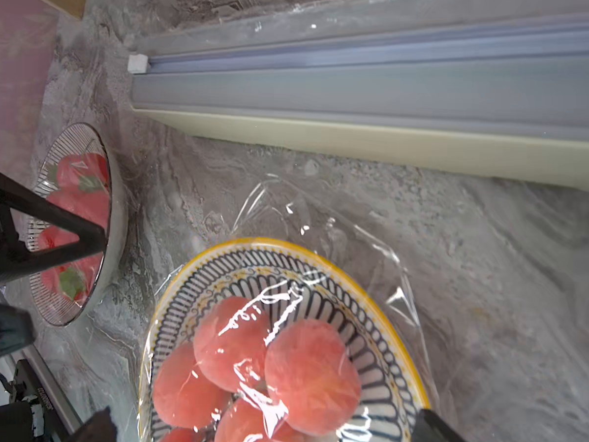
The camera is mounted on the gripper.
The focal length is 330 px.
**Question:** From this vantage point, how far off is the surface at (509, 214) in cm? Format: JSON
**Answer:** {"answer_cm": 16.3}

**Question:** Need to know if the wrap at (277, 207) is further from the camera than the surface at (359, 16). Format: JSON
**Answer:** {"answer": true}

**Question:** If I'm looking through this camera, how far away is the surface at (40, 408) in cm? Format: JSON
**Answer:** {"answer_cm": 38.0}

**Question:** camera to the surface at (105, 96) distance pls
Measure in cm. Format: JSON
**Answer:** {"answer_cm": 39.4}

**Question:** Which object has the greater depth, the surface at (514, 411) or the surface at (264, 189)? Format: JSON
**Answer:** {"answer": "surface at (264, 189)"}

**Question:** Checking: how far is the surface at (486, 184) from my camera right now in cm? Format: JSON
**Answer:** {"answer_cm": 17.0}

**Question:** Distance, the wrap at (277, 207) to the surface at (509, 214) in cm? Format: JSON
**Answer:** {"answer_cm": 13.0}

